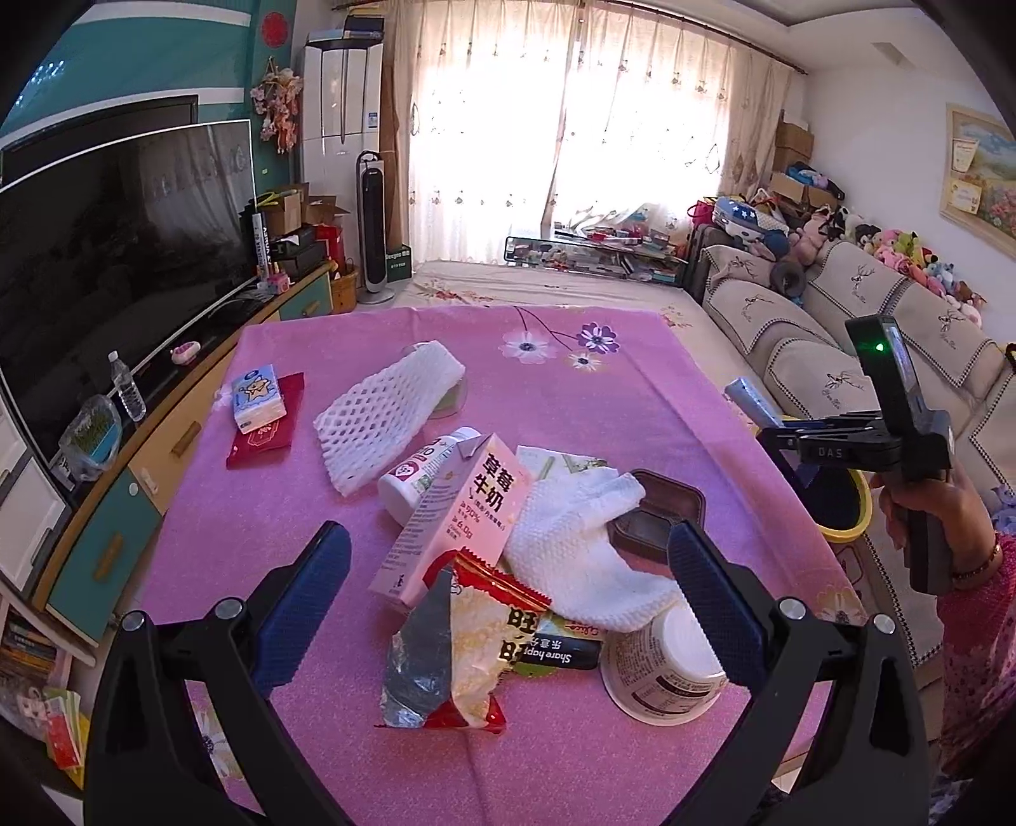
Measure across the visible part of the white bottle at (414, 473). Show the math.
True span ~ 7.1 cm
Endpoints: (386, 509), (447, 434)
Apparent span = sqrt((447 - 386)**2 + (509 - 434)**2) = 97 px
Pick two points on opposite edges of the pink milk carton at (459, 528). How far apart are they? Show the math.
True span ~ 5.9 cm
Endpoints: (418, 504), (501, 553)
Apparent span = sqrt((501 - 418)**2 + (553 - 504)**2) = 96 px
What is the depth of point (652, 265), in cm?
240.0
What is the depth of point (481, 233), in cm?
265.3
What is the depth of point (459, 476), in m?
0.232
